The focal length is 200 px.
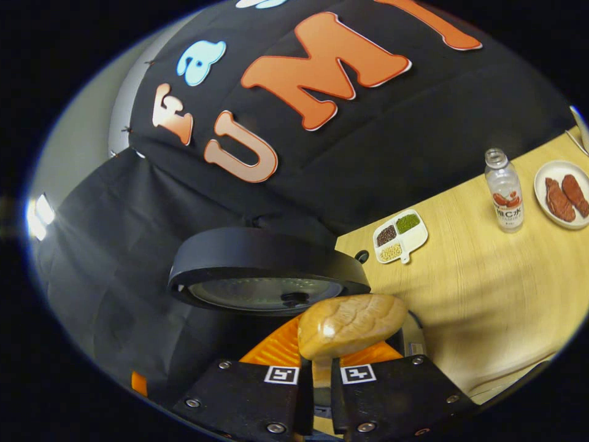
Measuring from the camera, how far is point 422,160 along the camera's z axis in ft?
1.420

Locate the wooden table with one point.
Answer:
(493, 294)

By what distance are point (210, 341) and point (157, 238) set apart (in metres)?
0.620

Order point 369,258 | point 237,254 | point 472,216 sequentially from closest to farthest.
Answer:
point 237,254 → point 472,216 → point 369,258

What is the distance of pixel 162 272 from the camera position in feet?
2.454

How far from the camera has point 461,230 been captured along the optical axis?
32.7 cm

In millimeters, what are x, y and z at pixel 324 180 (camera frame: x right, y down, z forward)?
(93, -146, 618)

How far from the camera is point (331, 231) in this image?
0.817m

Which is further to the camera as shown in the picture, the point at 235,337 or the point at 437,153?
the point at 235,337

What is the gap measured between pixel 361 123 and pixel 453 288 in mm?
476

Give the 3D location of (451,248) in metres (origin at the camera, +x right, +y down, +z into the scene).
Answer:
(0.334, 0.067, 0.322)

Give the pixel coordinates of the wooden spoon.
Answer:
[352, 322]

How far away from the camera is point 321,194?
2.189 ft

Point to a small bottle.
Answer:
(504, 190)

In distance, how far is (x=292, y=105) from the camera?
0.442 m

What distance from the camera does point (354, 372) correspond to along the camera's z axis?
0.189 feet

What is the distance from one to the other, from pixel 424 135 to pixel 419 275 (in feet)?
1.276

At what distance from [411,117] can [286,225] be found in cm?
66.7

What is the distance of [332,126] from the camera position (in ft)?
1.512

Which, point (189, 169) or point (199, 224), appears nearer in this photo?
point (189, 169)
